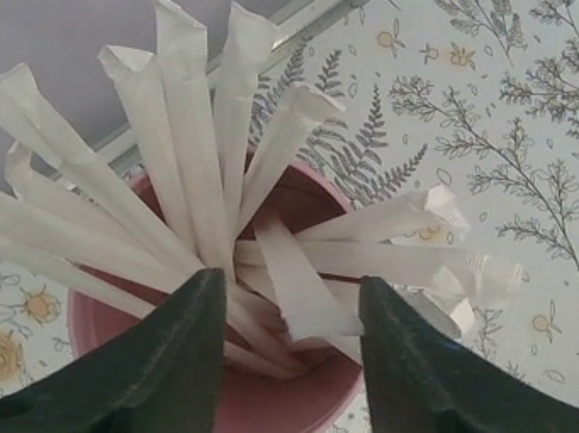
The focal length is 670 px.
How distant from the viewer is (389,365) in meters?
0.101

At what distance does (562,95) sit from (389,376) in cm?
30.7

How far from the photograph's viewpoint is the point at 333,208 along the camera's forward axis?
0.224 meters

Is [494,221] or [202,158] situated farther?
[494,221]

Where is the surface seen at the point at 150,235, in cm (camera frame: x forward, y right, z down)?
(21.7, -4.5, 0.6)

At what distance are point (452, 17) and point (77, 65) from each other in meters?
0.203

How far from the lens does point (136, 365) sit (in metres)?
0.091

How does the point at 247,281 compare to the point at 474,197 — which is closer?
the point at 247,281

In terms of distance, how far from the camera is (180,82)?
0.597 ft

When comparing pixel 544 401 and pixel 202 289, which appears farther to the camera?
pixel 202 289

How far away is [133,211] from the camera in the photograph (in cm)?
20.4

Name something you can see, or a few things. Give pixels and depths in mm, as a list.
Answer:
- pink cup (291, 389): 250 mm

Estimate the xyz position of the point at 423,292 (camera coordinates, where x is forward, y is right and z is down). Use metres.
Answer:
(0.170, 0.034, 0.019)

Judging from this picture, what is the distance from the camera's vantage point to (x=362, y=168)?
369 mm

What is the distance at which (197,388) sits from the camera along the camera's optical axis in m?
0.114

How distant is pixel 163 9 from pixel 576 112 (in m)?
0.271

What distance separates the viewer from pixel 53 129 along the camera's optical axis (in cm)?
16.6

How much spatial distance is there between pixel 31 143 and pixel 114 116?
0.241 meters
